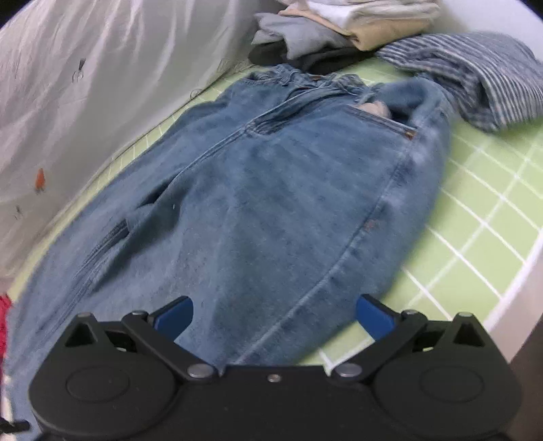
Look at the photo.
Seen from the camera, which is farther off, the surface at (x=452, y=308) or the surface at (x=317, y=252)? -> The surface at (x=317, y=252)
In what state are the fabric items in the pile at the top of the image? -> They are folded and stacked on top of one another.
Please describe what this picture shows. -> A blue denim garment lies across a green and white checked surface, with other fabric items stacked behind it and a black two-fingered gripper in the foreground.
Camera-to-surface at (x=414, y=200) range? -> 14.9 cm
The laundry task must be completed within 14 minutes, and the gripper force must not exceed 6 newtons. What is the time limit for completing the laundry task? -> The time limit is 14 minutes.
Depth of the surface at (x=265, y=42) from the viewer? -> 37.7 cm
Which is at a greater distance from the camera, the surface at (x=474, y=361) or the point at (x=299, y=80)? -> The point at (x=299, y=80)
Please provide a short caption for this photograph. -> Blue denim garment on checked fabric
